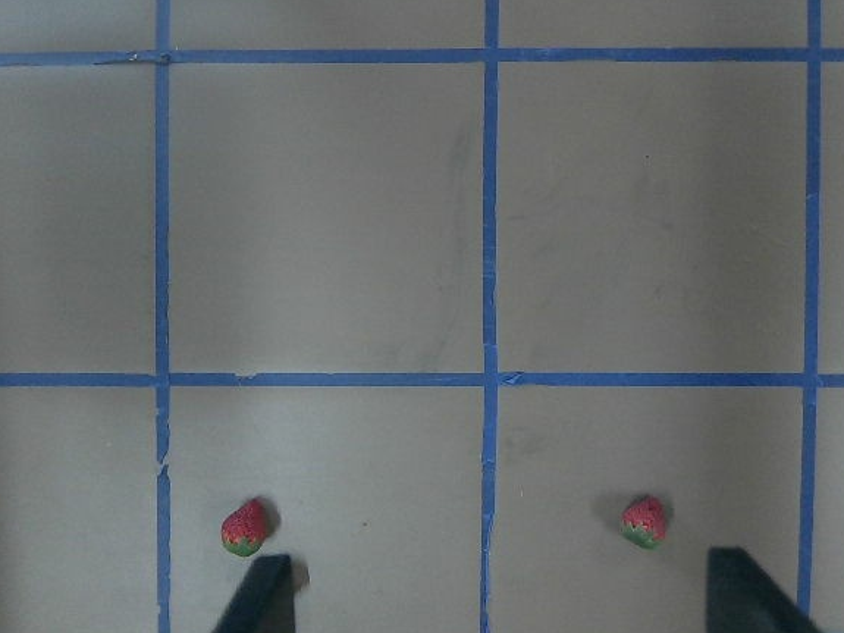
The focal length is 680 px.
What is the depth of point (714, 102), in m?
0.49
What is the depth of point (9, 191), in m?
0.50
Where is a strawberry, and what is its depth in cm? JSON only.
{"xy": [244, 529], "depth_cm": 48.1}
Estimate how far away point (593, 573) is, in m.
0.51
